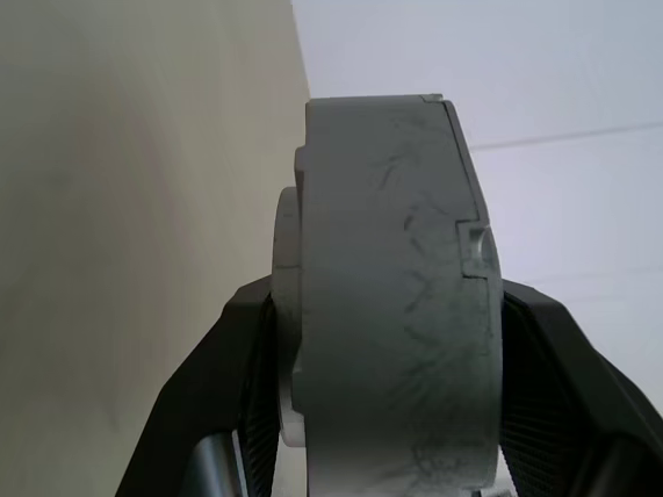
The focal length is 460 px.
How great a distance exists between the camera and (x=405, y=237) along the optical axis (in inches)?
2.90

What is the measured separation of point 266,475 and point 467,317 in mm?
43

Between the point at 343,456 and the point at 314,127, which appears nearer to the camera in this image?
the point at 343,456

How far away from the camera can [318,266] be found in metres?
0.07

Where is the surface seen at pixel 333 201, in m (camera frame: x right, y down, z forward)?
(0.000, -0.008, 0.079)

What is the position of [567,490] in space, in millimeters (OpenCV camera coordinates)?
(32, 32, 61)

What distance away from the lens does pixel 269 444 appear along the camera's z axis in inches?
3.18

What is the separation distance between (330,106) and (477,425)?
6.7 centimetres

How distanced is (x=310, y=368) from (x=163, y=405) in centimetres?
2.1

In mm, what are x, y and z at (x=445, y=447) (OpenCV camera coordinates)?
(17, 30, 69)

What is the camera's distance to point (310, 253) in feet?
0.24

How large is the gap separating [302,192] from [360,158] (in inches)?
0.49

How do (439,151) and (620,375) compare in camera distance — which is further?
(439,151)

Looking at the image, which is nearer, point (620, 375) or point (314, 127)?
point (620, 375)

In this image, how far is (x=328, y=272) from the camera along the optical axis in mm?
71

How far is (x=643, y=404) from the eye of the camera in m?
0.06

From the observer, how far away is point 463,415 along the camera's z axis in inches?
2.66

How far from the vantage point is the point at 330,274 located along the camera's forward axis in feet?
0.23

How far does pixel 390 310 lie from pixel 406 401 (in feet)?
0.04

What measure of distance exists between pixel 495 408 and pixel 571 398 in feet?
0.04

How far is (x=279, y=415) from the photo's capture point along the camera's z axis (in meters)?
0.08
